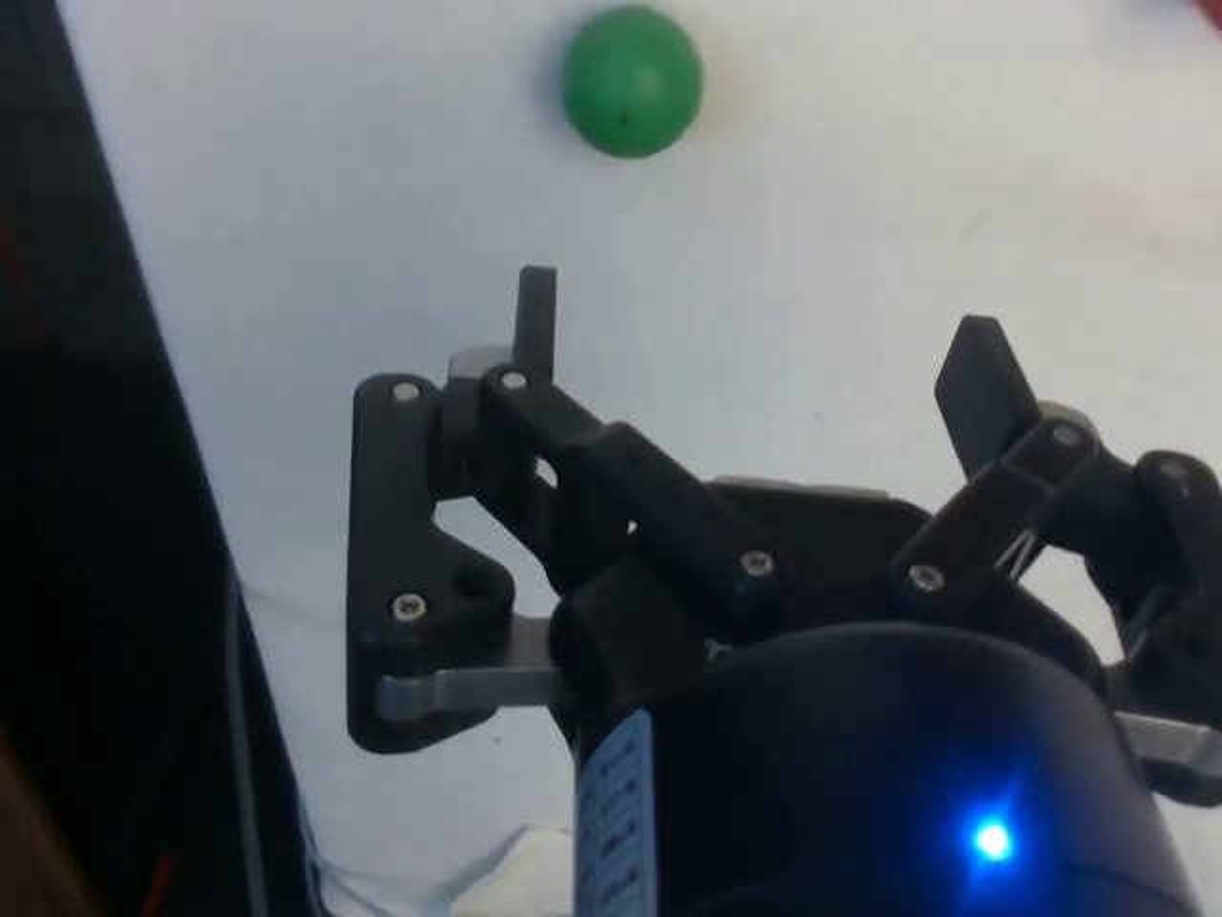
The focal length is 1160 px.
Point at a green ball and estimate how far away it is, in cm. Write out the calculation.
Location: (634, 77)
Edges: (564, 82), (701, 82)
Span in the image = 701 - 564 = 137 px
Actual span ~ 4.1 cm
Depth = focal length * actual span / span in the image = 1160 * 4.1 / 137 = 34.7 cm
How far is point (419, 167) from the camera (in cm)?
40.4
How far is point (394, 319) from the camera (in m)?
0.45
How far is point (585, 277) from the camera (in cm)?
42.9
